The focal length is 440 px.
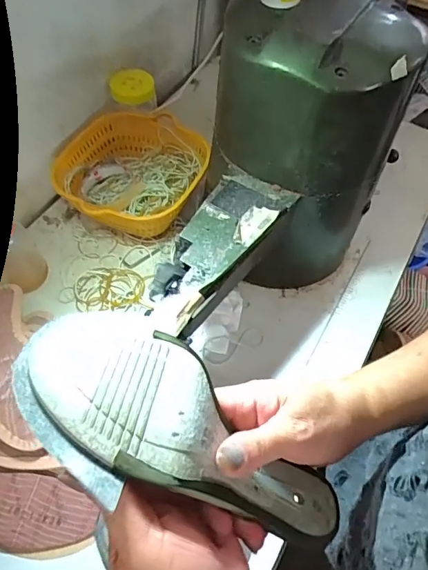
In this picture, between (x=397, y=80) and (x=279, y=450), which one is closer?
(x=279, y=450)

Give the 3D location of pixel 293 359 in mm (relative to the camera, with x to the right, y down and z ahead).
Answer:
(104, 97, 582)

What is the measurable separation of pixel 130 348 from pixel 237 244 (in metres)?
0.209

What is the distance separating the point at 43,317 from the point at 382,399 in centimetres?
44.7

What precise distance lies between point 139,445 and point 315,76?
334mm

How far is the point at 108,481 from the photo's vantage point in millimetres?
223

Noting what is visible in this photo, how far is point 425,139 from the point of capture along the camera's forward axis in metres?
0.826

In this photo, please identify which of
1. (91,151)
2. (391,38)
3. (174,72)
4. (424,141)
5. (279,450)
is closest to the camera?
(279,450)

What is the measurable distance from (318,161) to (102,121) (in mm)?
409

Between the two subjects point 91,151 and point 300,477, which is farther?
point 91,151

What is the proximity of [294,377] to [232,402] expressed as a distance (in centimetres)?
29.9

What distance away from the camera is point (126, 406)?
0.244 m

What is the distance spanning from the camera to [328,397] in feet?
0.957

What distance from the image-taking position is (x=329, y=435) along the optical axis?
0.920 feet

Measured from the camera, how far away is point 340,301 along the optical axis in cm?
63.3

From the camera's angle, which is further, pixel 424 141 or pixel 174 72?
pixel 174 72

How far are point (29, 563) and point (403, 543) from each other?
0.388 m

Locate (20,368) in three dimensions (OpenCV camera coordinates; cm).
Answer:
(-11.5, 5.0, 26.3)

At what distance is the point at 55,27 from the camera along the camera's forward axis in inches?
23.97

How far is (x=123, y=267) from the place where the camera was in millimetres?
650

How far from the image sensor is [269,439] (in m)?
0.265

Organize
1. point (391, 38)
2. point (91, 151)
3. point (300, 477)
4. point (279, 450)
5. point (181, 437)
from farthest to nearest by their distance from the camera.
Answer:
point (91, 151), point (391, 38), point (300, 477), point (279, 450), point (181, 437)

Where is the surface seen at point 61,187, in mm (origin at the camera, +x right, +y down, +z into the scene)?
(-214, -137, 621)
